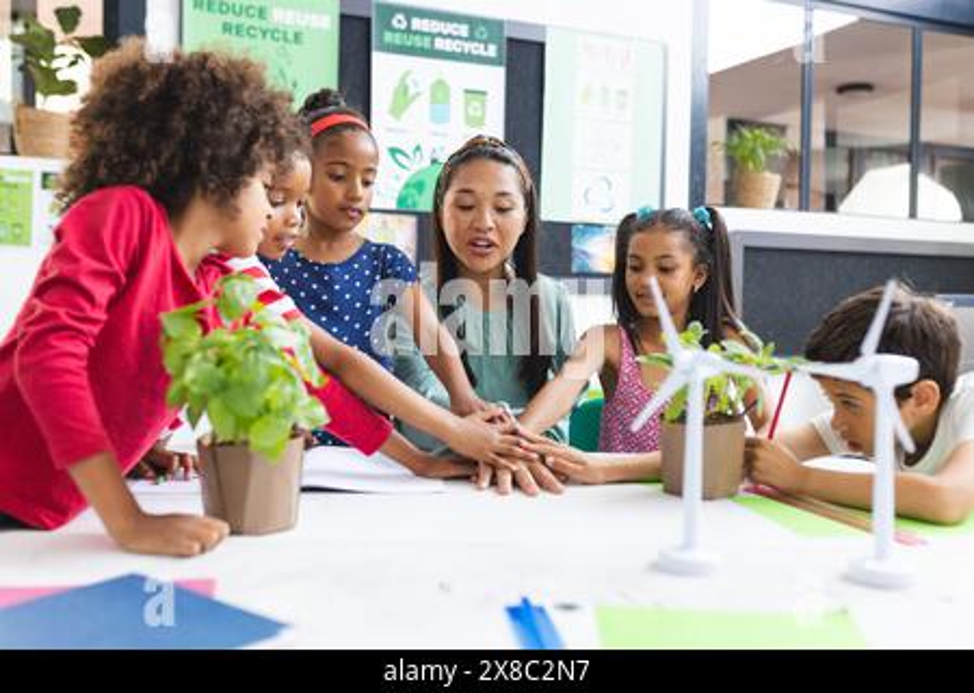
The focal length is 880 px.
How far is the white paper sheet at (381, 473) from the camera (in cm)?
109.6
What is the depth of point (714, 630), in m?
0.584
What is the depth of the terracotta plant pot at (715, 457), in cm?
99.8
